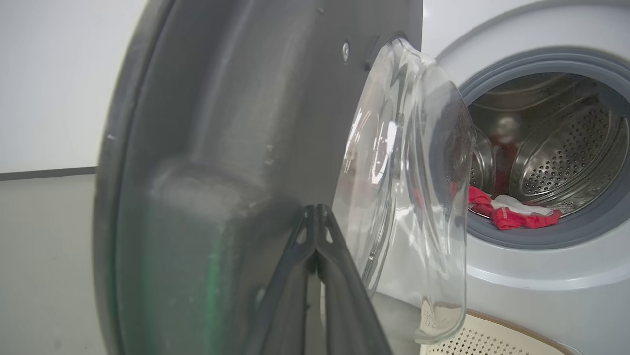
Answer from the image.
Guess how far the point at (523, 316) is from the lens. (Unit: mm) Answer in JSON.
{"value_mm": 445}
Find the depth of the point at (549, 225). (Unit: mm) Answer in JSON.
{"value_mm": 419}
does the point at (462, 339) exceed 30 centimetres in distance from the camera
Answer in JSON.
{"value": true}
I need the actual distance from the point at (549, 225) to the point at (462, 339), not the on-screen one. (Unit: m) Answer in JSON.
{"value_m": 0.299}
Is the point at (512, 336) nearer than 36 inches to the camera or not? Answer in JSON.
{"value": true}
